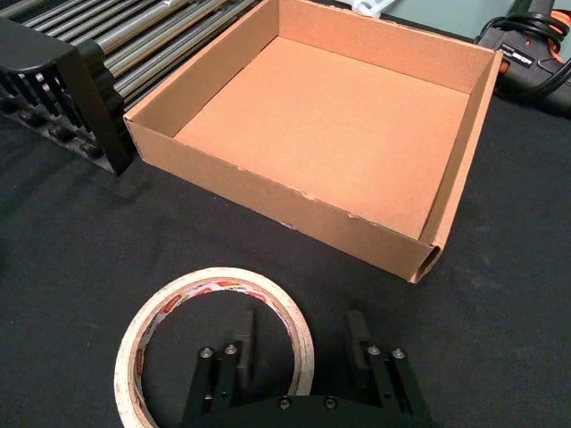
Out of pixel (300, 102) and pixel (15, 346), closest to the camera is pixel (15, 346).
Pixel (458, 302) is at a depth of 19.1 cm.
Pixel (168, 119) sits 24.8 cm from the camera.
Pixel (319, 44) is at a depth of 33.1 cm.
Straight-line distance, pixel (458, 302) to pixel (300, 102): 19.0 cm.
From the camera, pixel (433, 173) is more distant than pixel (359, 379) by 9.6 cm.
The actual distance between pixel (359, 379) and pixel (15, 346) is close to 16.9 cm.
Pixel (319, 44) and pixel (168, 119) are 17.1 cm apart.
